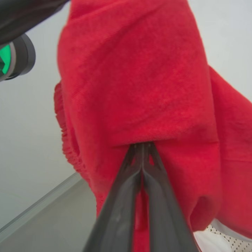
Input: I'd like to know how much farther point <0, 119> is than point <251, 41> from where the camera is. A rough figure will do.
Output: I'd say 218mm.
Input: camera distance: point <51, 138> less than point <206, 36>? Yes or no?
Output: No.
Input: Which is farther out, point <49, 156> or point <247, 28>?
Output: Point <49, 156>, I'd say.
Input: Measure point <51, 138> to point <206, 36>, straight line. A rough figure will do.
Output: 675mm or so.
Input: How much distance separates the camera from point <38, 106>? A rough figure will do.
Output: Around 684mm.
